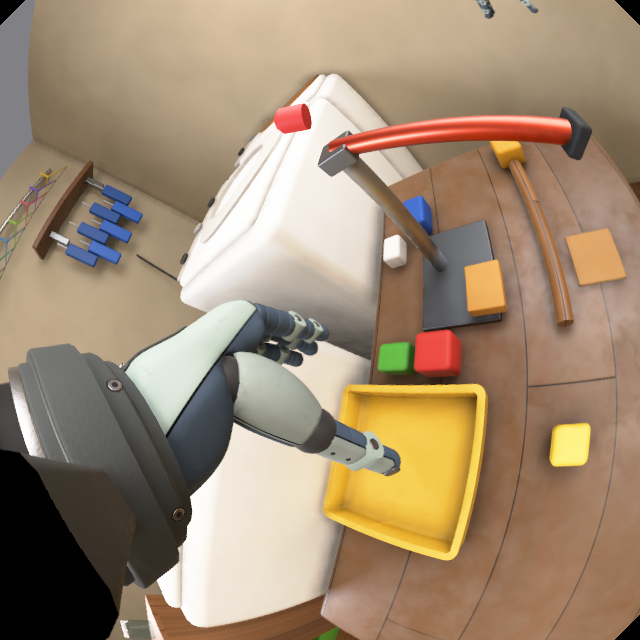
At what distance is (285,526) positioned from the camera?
32.9cm

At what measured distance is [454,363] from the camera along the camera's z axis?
0.336 m

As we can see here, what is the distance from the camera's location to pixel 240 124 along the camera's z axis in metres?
0.943

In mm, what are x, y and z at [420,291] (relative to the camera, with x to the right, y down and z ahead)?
(190, -54, 468)

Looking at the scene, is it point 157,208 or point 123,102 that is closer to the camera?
point 123,102

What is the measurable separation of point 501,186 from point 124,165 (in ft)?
6.350

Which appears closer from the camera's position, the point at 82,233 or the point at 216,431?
the point at 216,431

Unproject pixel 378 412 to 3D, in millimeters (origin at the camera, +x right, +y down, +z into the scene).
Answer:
(103, 164, 436)

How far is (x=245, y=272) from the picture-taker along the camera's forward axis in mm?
534

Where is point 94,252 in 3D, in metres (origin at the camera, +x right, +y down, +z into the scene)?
(-1.290, -0.386, 1.073)

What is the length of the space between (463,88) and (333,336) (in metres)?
1.078

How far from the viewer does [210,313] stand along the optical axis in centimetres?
10.0

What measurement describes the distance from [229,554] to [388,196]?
1.801 feet

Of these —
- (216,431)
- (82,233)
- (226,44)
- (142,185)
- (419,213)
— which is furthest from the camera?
(142,185)

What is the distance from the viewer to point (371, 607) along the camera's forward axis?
258 mm

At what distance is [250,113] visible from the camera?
0.884m

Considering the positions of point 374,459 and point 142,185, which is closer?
point 374,459

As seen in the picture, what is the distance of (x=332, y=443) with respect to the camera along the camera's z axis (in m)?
0.091

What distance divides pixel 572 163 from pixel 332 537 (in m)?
0.868

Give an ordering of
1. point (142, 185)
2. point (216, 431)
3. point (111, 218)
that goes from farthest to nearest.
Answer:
1. point (142, 185)
2. point (111, 218)
3. point (216, 431)

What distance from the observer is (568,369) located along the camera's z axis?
0.769ft

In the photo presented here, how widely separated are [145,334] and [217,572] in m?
1.510

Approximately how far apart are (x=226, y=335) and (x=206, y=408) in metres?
0.032
